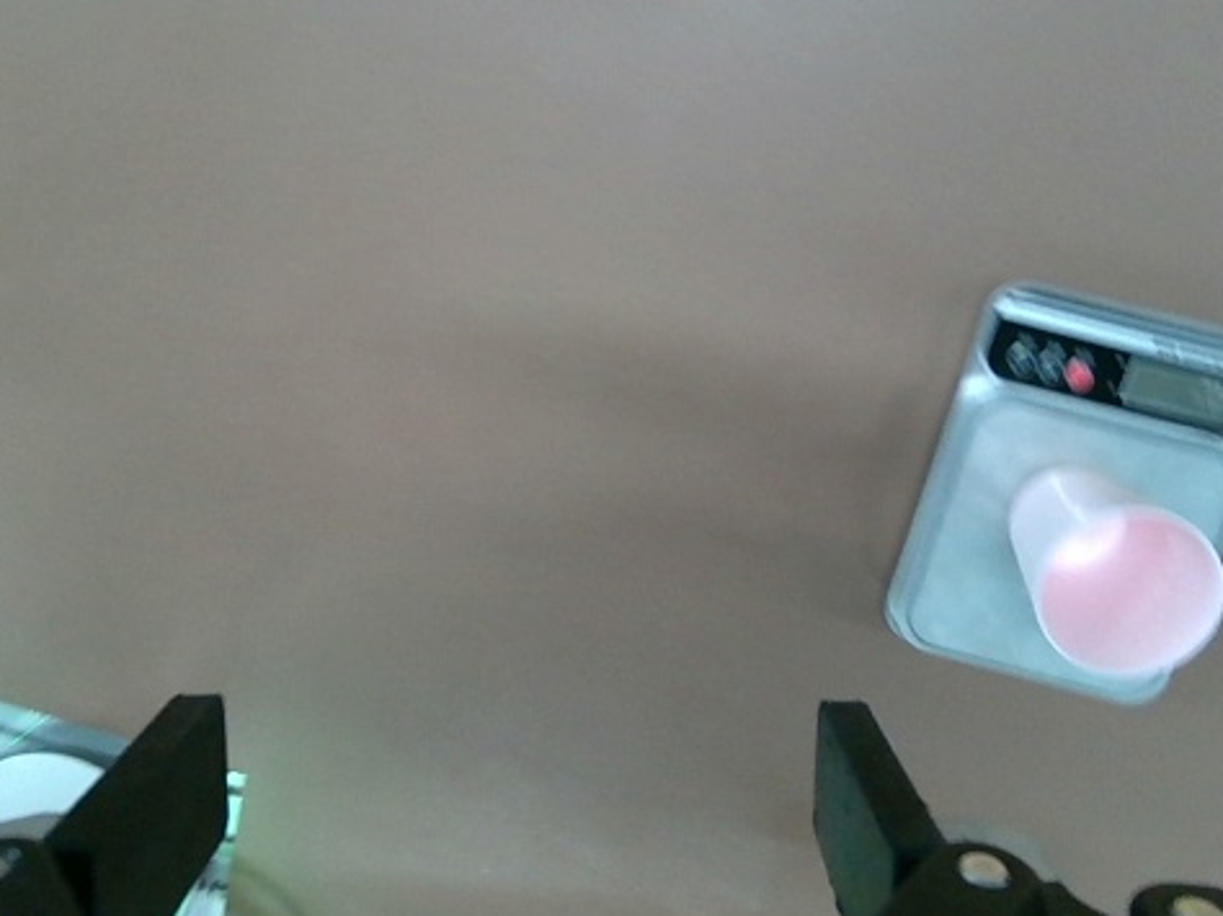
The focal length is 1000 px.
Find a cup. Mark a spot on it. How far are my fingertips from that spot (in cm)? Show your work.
Where the fingertips would meet: at (525, 722), depth ~ 16.4 cm
Cup: at (1128, 589), depth ~ 41.4 cm
Forward = object depth - fingertip depth = 41.4 - 16.4 = 25.0 cm
Right of the fingertips ~ 23.5 cm
Down from the fingertips ~ 4.0 cm
Straight-line distance = sqrt(forward**2 + right**2 + down**2) = sqrt(25.0**2 + 23.5**2 + 4.0**2) = 34.5 cm
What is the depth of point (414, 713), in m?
0.610
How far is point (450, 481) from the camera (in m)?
0.570
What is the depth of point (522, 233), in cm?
53.0
